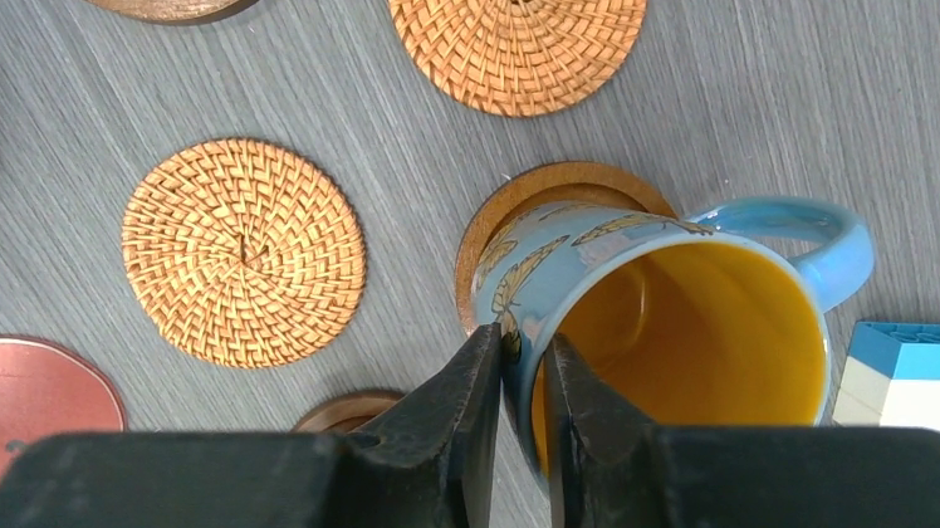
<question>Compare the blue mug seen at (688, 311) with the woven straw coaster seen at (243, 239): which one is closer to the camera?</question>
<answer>the blue mug</answer>
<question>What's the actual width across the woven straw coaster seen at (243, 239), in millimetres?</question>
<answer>97 mm</answer>
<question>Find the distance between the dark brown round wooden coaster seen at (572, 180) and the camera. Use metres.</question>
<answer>0.236 m</answer>
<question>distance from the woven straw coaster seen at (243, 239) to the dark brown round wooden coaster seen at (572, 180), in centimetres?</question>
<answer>14.1 cm</answer>
